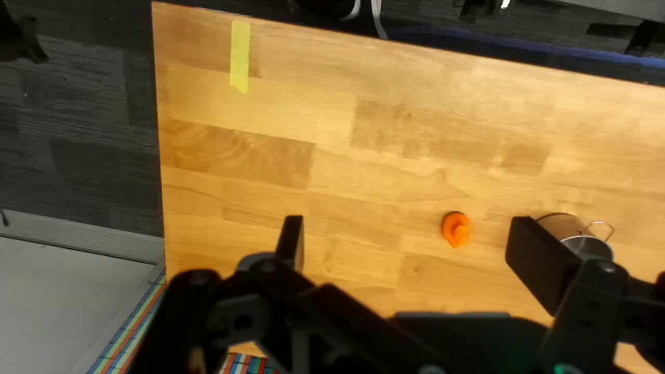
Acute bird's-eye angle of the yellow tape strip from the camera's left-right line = 81°
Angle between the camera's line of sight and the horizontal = 65°
